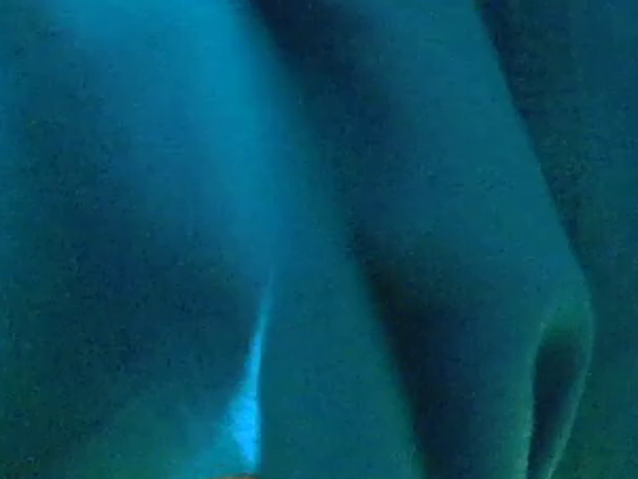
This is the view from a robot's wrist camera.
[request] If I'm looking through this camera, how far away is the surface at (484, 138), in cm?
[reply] The camera is 8.8 centimetres from the surface at (484, 138).
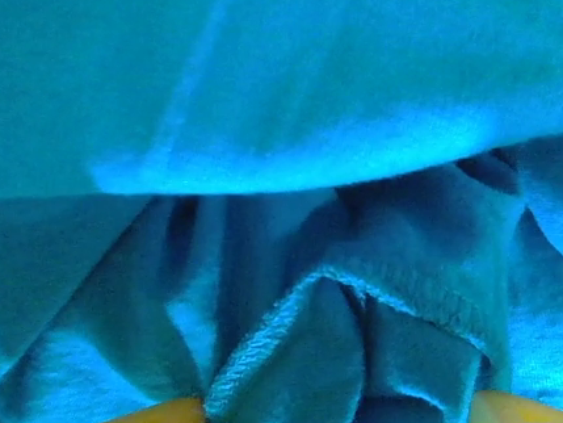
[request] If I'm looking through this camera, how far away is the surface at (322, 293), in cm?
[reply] The camera is 9.3 centimetres from the surface at (322, 293).
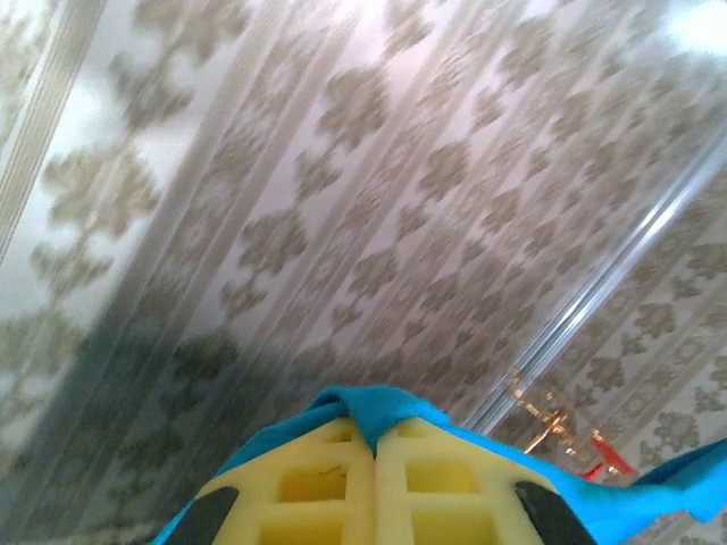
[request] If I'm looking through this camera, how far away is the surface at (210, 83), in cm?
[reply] The camera is 28.6 centimetres from the surface at (210, 83).
